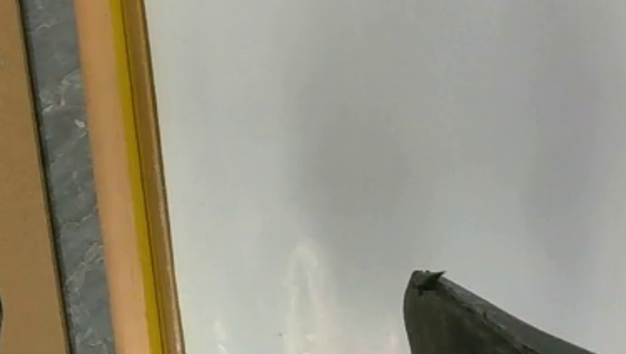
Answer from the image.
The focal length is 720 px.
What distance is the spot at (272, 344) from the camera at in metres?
0.246 meters.
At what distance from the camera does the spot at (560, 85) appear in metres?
0.217 meters.
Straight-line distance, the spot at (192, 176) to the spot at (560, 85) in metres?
0.120 meters.
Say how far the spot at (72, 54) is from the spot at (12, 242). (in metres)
0.080 meters.
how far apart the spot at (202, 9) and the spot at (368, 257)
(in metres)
0.102 meters.
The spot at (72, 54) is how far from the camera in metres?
0.268 meters.
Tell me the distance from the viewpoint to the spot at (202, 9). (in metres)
0.249 meters.
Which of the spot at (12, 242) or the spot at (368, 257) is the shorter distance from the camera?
The spot at (368, 257).
